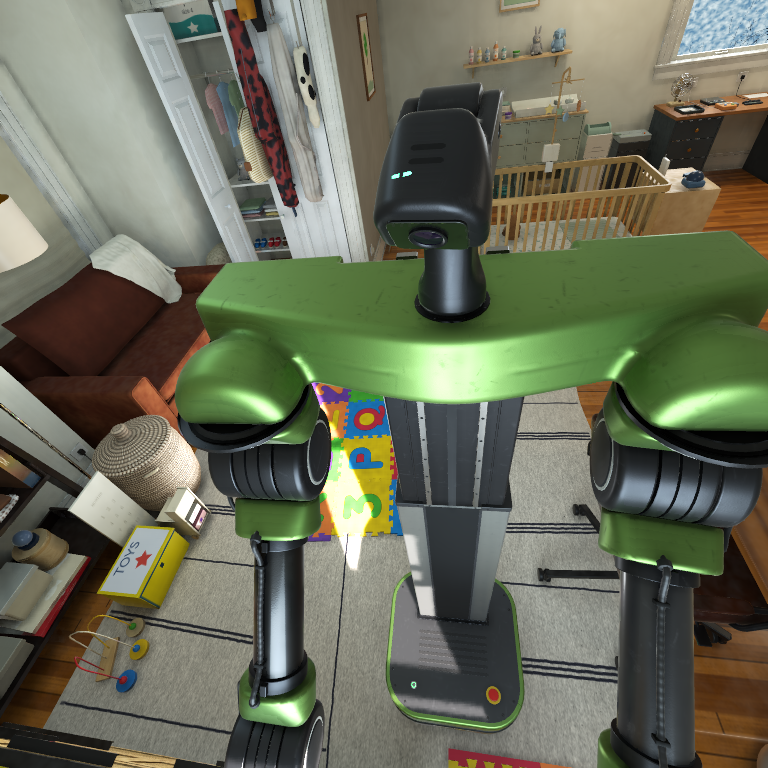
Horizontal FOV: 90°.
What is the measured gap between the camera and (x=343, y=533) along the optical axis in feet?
6.62

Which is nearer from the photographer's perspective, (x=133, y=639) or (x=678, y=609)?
(x=678, y=609)

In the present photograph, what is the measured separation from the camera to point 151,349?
103.44 inches

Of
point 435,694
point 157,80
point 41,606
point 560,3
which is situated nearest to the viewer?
point 435,694

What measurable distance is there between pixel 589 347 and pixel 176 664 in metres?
2.16

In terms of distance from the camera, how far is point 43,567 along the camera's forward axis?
6.004ft

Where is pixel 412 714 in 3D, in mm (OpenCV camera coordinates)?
(95, 1105, 1280)

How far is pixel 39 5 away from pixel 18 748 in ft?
11.17

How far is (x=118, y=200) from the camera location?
114.73 inches

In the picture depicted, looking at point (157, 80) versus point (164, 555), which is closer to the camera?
point (164, 555)

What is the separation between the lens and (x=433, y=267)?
0.31 m

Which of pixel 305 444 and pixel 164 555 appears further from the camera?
pixel 164 555

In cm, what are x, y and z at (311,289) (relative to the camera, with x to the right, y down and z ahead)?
(-7.6, -10.0, 40.3)

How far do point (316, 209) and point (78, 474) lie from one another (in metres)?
2.60

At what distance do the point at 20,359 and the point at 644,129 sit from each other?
618.0cm

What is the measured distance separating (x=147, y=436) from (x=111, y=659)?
1.00 m

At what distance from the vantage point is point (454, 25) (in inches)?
159.56

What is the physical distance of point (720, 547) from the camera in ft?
1.21

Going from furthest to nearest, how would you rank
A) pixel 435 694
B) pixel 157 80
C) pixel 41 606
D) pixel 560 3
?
1. pixel 560 3
2. pixel 157 80
3. pixel 41 606
4. pixel 435 694

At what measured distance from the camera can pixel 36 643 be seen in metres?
1.67

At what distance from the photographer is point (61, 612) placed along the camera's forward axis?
5.743 feet

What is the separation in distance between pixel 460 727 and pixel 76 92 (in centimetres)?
391.9

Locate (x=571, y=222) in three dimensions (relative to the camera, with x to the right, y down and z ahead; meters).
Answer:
(1.734, -1.493, 3.540)
